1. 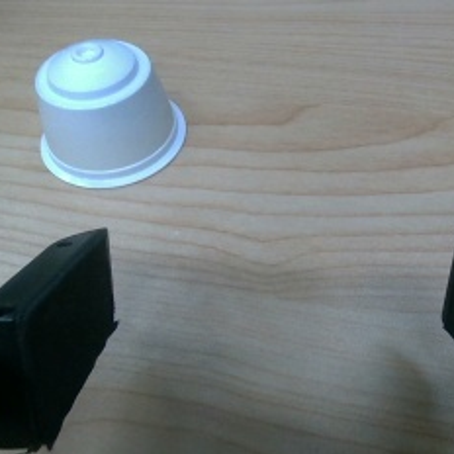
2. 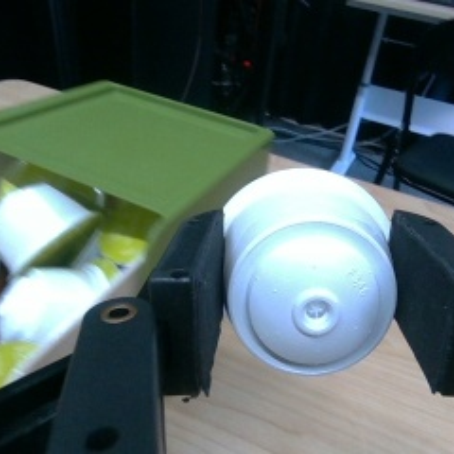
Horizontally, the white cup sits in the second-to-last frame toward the left.
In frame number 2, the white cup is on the right.
